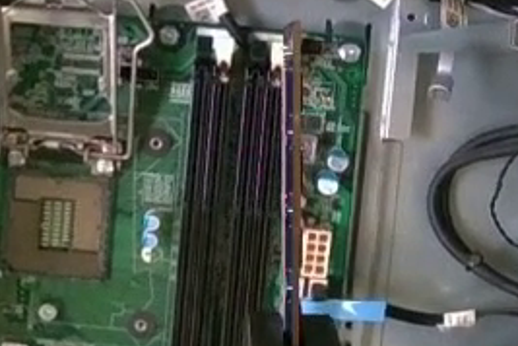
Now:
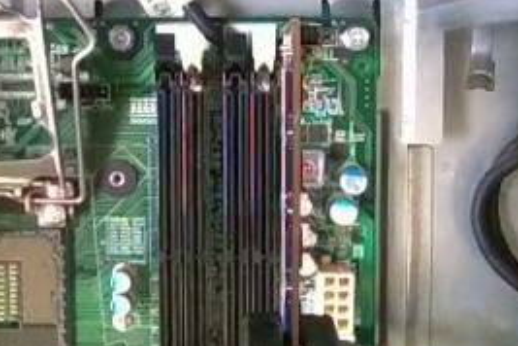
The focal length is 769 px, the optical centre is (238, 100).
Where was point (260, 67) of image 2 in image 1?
[276, 67]
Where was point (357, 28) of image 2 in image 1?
[352, 45]
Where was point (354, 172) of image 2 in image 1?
[338, 154]
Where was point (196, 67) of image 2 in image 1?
[227, 63]
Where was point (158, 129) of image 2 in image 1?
[191, 108]
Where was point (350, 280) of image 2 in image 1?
[328, 237]
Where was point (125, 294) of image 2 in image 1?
[154, 232]
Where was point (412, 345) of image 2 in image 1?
[372, 293]
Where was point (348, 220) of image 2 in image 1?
[330, 191]
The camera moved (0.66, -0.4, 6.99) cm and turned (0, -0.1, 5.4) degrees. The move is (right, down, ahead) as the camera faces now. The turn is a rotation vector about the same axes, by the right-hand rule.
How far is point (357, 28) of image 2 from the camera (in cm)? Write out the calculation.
In image 1: (352, 45)
Lens distortion: small
Without the rotation = (352, 45) rotated by (0, 0.1, -5.4) degrees = (348, 34)
Shift in x = 348 - 357 = -9 px, too small to triangulate
Depth by eye ~ 23.4 cm
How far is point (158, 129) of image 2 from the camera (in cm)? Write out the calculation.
In image 1: (191, 108)
Lens distortion: small
Without the rotation = (191, 108) rotated by (0, 0.1, -5.4) degrees = (193, 112)
Shift in x = 193 - 158 = 35 px
Pixels from centre = 193 - 238 = -45 px
Depth = (focal length * move right - pixels from centre * move ahead) / shift = (769 * 0.66 - (-45) * 6.99) / 35 = (507.54 - (-314.55)) / 35 = 822.09 / 35 = 23.5 cm
